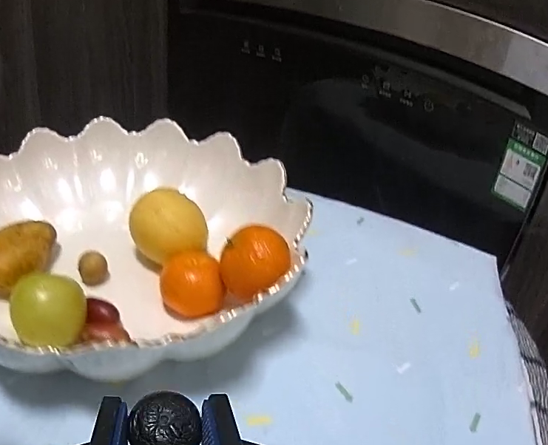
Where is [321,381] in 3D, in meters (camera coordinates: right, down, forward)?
(0.032, 0.097, 0.273)

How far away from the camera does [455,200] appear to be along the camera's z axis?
1.610 ft

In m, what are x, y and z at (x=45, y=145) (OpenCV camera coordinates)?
(-0.201, -0.075, 0.370)

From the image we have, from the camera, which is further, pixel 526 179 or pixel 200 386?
pixel 526 179

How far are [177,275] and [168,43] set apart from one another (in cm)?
54.0

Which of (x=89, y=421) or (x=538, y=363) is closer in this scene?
(x=89, y=421)

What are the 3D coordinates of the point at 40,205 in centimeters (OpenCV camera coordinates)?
(-19.9, -1.9, 35.7)

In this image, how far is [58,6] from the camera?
0.561 m

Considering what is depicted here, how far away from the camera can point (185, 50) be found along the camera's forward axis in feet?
2.226

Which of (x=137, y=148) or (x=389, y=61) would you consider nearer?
(x=137, y=148)

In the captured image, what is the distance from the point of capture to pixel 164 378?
0.835 ft

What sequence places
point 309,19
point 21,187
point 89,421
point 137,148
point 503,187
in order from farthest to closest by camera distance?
point 309,19
point 503,187
point 137,148
point 21,187
point 89,421

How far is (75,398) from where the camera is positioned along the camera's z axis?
228 mm

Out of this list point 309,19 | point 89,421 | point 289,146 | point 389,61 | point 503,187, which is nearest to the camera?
point 89,421

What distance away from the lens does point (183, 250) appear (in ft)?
0.975

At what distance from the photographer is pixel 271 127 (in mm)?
634

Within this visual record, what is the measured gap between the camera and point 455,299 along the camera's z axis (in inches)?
14.10

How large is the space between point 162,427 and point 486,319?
1.023 ft

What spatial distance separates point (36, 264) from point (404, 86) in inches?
16.29

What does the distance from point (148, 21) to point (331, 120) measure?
1.181 feet

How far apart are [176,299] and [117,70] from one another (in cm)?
54.7

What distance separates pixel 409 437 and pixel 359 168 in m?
0.376

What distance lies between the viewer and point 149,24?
0.690m
